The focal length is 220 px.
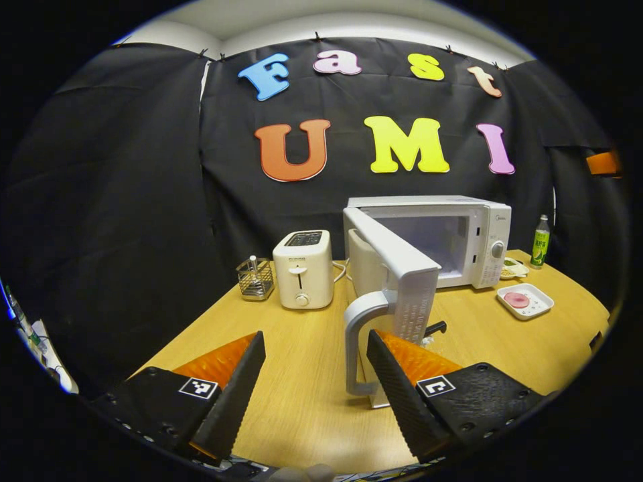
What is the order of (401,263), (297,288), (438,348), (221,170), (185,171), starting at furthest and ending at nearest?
(221,170) → (185,171) → (297,288) → (438,348) → (401,263)

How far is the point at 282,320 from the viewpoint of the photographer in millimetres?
423

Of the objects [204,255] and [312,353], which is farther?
[204,255]

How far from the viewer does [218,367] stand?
3.39 inches

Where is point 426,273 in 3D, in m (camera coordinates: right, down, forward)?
(0.061, 0.021, 0.113)

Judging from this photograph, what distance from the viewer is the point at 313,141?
2.464 feet

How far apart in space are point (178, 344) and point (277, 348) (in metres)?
0.216

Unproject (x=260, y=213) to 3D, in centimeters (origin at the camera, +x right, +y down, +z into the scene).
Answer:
(-24.0, -12.3, 81.8)

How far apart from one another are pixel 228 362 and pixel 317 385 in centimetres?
22.4

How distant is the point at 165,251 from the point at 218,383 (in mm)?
766

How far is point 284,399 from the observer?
0.215 m

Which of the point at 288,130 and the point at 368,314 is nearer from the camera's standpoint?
the point at 368,314

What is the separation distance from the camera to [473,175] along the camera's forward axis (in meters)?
0.707

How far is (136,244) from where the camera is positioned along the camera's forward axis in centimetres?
52.6

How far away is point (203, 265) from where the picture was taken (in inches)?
30.44

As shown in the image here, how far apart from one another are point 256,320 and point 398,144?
0.847m

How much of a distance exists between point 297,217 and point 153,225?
0.552 m

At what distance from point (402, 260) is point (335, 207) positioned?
27.49 inches

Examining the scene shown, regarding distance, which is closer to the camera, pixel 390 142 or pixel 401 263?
pixel 401 263

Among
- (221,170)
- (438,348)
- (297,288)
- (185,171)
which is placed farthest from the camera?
(221,170)

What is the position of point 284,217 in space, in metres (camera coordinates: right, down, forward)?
(-0.142, -0.105, 0.819)

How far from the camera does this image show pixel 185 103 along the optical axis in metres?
0.582

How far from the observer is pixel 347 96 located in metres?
0.700
